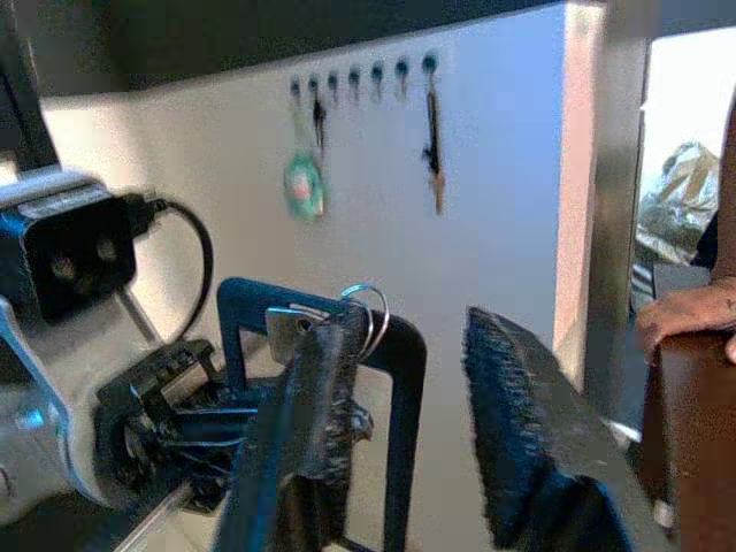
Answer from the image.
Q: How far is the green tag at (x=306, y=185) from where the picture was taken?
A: 0.747 metres.
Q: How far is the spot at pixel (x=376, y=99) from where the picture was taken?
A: 0.615 metres.
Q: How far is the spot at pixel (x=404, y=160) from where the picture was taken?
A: 0.608 metres.
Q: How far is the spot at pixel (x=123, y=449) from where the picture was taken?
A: 0.159 metres.
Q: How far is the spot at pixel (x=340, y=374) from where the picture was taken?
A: 0.085 metres.
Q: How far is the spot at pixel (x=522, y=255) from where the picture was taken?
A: 0.528 metres.
